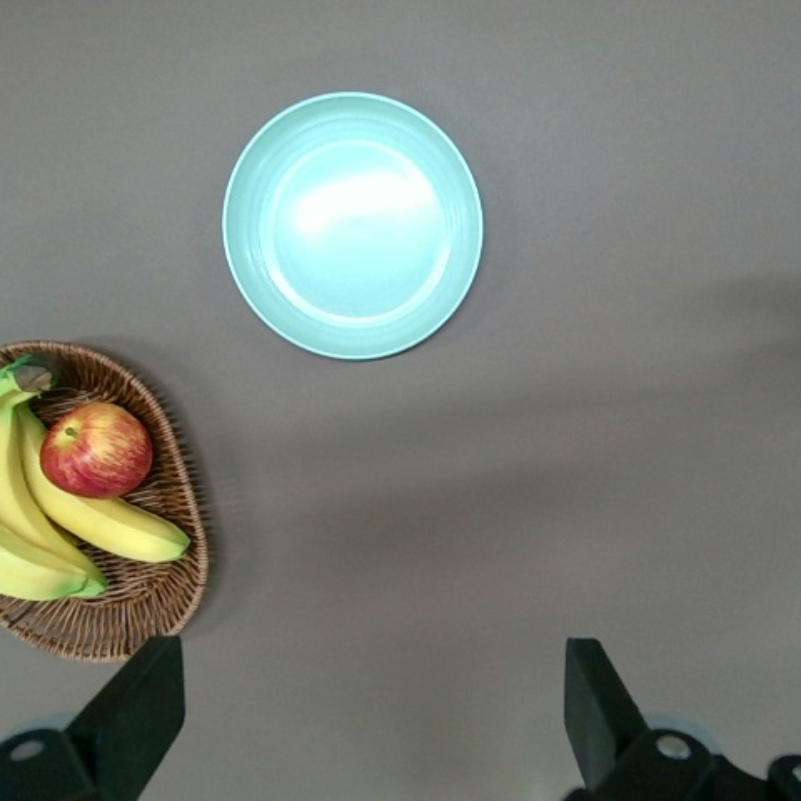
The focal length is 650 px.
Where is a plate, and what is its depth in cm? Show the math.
Pixel: (351, 204)
Opposite edges: (352, 92), (352, 357)
Size in the image = 357 - 92 = 265 px
Actual size ~ 19.7 cm
Depth = focal length * actual size / size in the image = 650 * 19.7 / 265 = 48.3 cm
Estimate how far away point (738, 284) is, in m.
0.524
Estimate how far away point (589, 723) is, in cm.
12.7
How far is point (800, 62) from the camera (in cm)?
49.2
